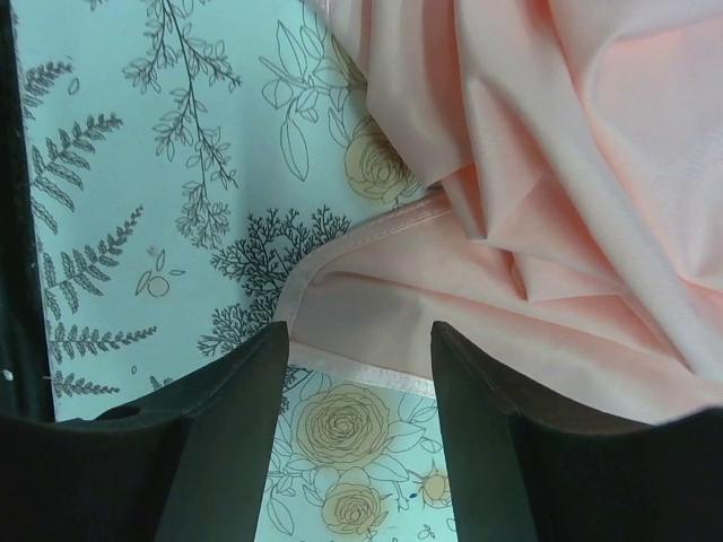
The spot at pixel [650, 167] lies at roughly 13.1 cm from the camera.
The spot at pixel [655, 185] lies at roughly 13.4 cm from the camera.
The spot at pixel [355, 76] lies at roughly 14.9 cm from the camera.
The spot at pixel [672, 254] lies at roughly 14.8 cm from the camera.
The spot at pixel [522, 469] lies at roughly 6.4 cm from the camera.
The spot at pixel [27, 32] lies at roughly 13.2 cm from the camera.
